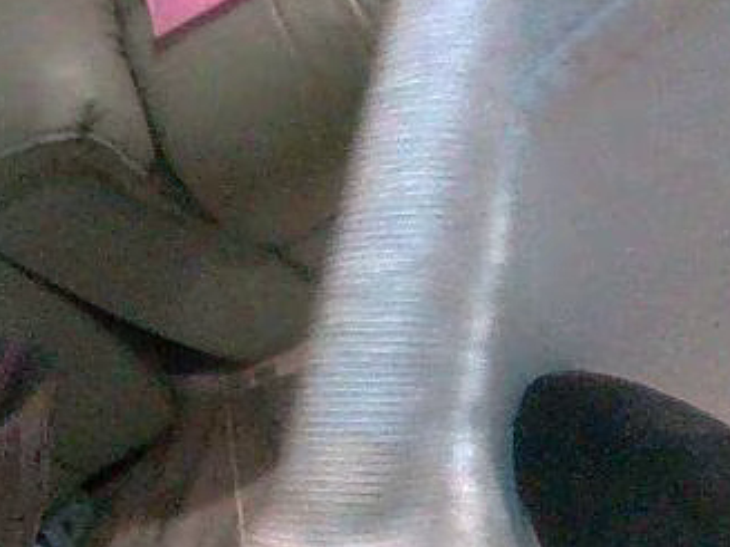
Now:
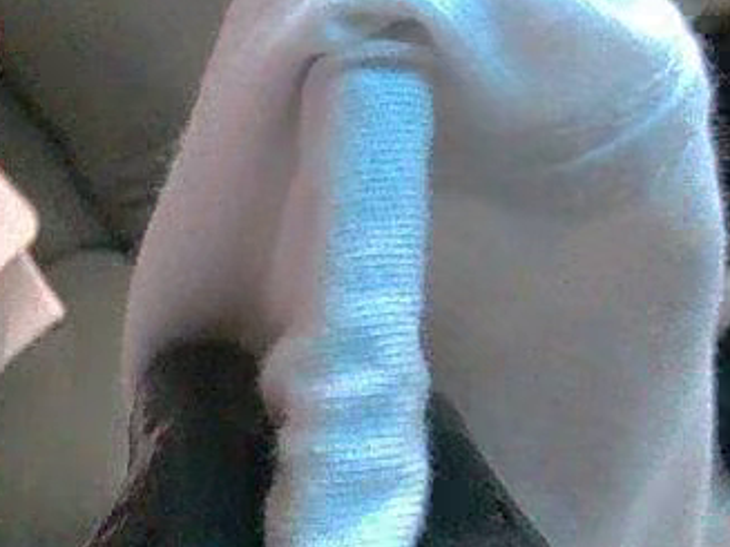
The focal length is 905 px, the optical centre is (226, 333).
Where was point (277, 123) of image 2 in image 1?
out of view
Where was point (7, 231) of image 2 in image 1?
out of view
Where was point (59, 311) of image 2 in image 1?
out of view
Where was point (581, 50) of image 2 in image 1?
out of view
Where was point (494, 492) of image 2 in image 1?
on the gripper
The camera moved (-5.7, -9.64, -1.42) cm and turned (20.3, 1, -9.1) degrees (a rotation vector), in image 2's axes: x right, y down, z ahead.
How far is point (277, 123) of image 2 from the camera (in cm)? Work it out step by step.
Same point in image 1: out of view, so can't triangulate
Depth ~ 7.2 cm
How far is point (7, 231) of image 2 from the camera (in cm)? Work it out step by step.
Same point in image 1: out of view, so can't triangulate
Depth ~ 92.8 cm
